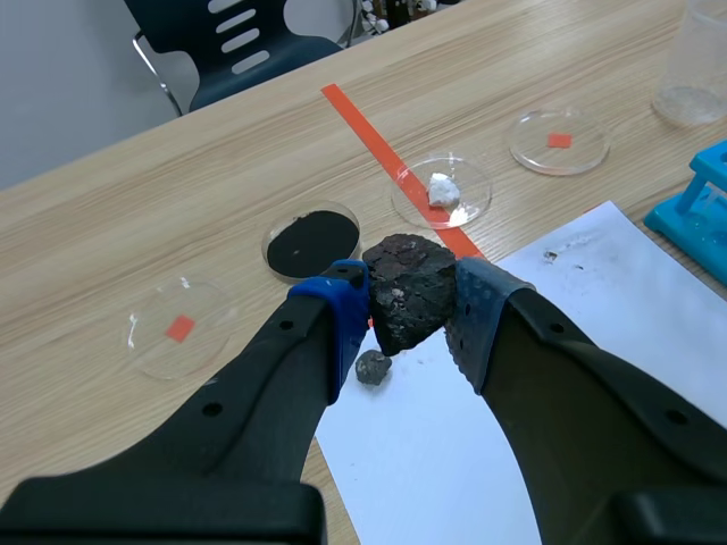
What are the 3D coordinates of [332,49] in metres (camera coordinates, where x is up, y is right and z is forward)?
(0.597, -0.091, 1.146)

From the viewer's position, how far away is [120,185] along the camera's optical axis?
483 millimetres

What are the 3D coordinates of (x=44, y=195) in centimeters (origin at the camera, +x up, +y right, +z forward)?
(9.4, -35.8, 49.1)

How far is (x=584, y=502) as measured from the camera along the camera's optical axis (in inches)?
3.18

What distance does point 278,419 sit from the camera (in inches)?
3.38

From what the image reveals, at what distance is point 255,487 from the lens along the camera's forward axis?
52 mm

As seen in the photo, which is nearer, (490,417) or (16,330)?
(490,417)

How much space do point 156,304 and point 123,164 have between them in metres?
0.22

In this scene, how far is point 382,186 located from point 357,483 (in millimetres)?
262

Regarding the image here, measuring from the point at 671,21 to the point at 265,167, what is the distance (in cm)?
49.7

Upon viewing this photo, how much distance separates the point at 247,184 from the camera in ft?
1.49

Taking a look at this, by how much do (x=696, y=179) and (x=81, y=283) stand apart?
51.7 cm

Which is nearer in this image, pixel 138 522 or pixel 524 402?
pixel 138 522

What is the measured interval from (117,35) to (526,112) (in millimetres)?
895

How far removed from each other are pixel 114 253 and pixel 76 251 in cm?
4.4

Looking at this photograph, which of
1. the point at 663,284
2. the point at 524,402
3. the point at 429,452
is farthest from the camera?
the point at 663,284

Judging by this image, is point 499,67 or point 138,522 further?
point 499,67

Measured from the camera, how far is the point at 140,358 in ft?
1.16

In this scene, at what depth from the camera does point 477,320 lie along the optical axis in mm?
117

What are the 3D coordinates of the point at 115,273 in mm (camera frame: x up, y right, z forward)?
(7, -232, 409)

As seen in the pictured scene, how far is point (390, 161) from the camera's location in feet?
1.45

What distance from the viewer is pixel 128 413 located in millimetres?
327

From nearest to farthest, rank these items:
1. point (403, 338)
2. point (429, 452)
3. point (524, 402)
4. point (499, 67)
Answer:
point (524, 402) → point (403, 338) → point (429, 452) → point (499, 67)
